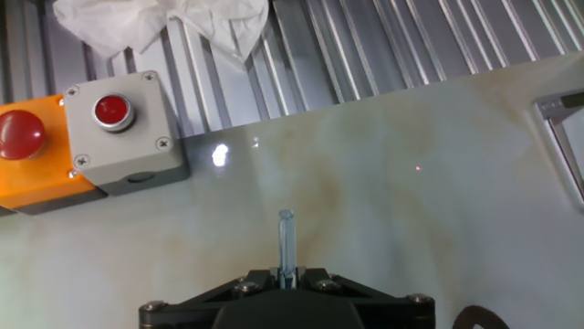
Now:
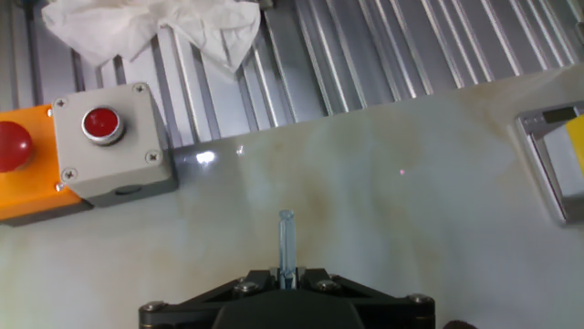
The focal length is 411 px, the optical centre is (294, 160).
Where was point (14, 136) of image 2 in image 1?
[27, 125]
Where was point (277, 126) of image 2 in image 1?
[288, 115]
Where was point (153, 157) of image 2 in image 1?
[164, 144]
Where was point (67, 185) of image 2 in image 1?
[81, 172]
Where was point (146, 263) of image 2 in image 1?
[158, 252]
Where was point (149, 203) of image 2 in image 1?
[161, 192]
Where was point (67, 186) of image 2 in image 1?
[81, 173]
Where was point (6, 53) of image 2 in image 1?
[20, 47]
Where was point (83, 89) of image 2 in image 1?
[94, 79]
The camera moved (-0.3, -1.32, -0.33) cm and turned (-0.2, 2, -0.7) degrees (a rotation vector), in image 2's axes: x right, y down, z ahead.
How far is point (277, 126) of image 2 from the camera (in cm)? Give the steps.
In image 1: (288, 115)
Lens distortion: small
Without the rotation = (288, 115) rotated by (0.2, -2, 0.7) degrees = (274, 113)
Shift in y = 113 - 126 = -13 px
Pixels from centre = 113 - 160 = -47 px
Depth = (focal length * move down - pixels from centre * move ahead) / shift = (411 * (-1.32) - (-47) * (-0.33)) / (-13) = (-542.52 - 15.51) / (-13) = -558.03 / (-13) = 42.9 cm
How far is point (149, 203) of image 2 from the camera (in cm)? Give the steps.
In image 1: (161, 192)
Lens distortion: small
Without the rotation = (161, 192) rotated by (0.2, -2, 0.7) degrees = (145, 189)
Shift in y = 189 - 203 = -14 px
Pixels from centre = 189 - 160 = 29 px
Depth = (focal length * move down - pixels from centre * move ahead) / shift = (411 * (-1.32) - 29 * (-0.33)) / (-14) = (-542.52 - (-9.57)) / (-14) = -532.95 / (-14) = 38.1 cm
